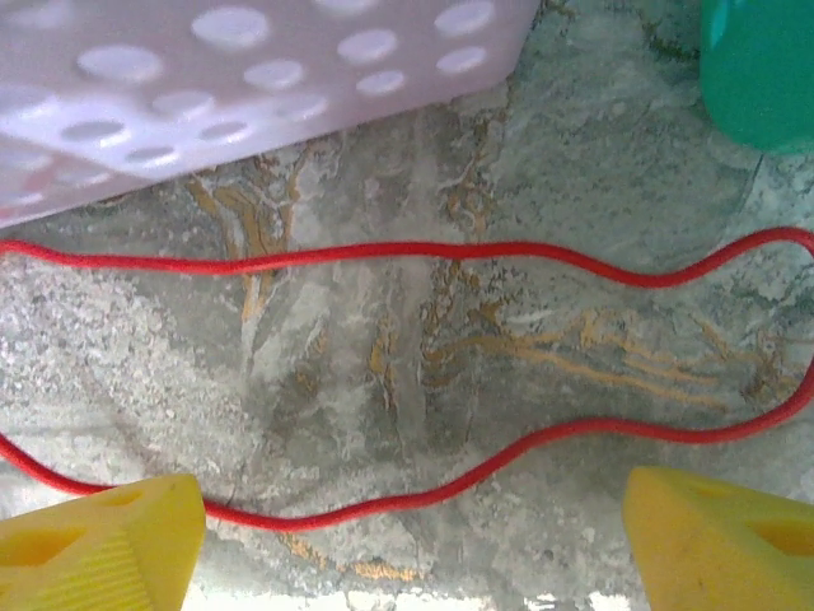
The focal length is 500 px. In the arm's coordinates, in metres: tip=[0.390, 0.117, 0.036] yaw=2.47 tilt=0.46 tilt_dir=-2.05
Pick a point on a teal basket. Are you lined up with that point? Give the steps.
Teal basket: at (756, 41)
Going straight down, the gripper lands at: (422, 462)
Gap right in the image ~ 0.056 m
Gap up in the image ~ 0.075 m
Image right, in the arm's axes = (cos(yaw), sin(yaw)) = (cos(2.47), sin(2.47)) = (-0.783, 0.622)
Image up, in the arm's axes = (-sin(yaw), cos(yaw)) = (-0.622, -0.783)
Move = gap right * image right + gap up * image up = 0.056 * (-0.783, 0.622) + 0.075 * (-0.622, -0.783) = (-0.090, -0.024) m
Target = tip + move = (0.390, 0.117) + (-0.090, -0.024) = (0.300, 0.093) m
Distance to move = sqrt((-0.090)**2 + (-0.024)**2) = 0.093 m
Lined up (within 0.02 m)? 0.093 >= 0.02, so no
